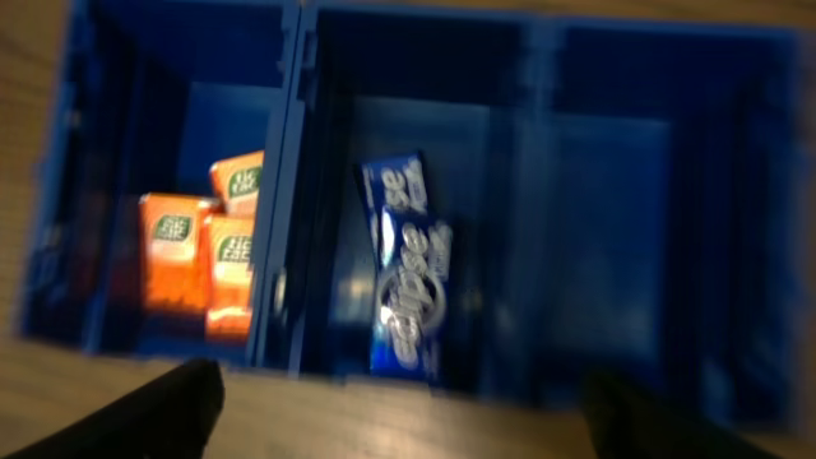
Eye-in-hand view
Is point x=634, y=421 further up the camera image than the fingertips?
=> No.
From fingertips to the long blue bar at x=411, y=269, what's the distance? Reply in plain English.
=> Around 9.3 cm, I'd say.
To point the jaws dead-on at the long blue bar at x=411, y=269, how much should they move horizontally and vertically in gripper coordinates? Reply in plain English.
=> You'd move 0.1 cm to the right and 3.2 cm down.
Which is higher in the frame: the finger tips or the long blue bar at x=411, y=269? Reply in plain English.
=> In the frame, the long blue bar at x=411, y=269 appears higher than the finger tips.
